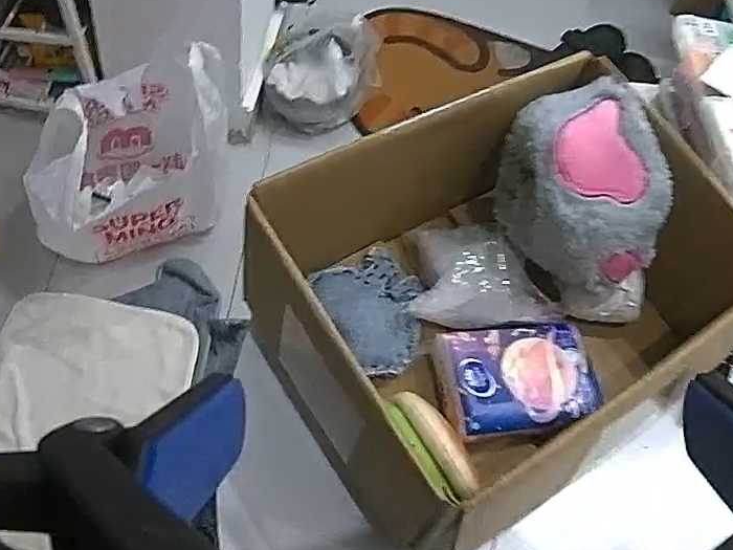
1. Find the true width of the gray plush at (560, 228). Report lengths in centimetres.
8.7
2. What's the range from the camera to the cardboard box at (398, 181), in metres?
0.376
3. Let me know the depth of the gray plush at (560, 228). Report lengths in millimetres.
345
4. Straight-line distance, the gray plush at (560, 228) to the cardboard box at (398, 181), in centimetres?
8.4
